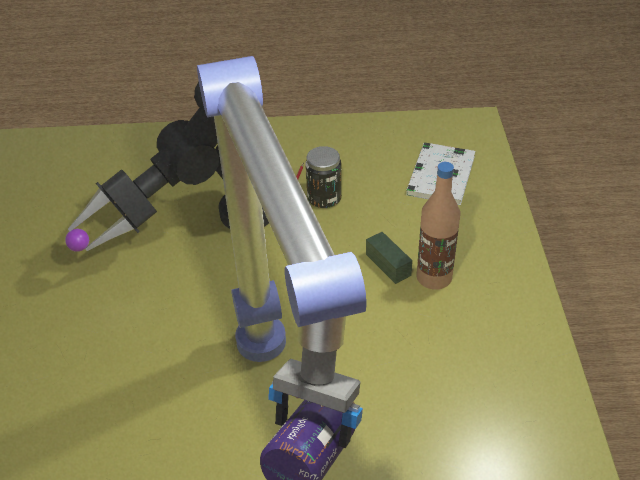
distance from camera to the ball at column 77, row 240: 1.6 m
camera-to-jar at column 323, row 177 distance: 1.8 m
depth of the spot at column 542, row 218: 3.0 m
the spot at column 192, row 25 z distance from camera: 4.0 m
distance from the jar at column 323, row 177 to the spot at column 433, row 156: 0.3 m
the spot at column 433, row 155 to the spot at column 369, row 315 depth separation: 0.3 m
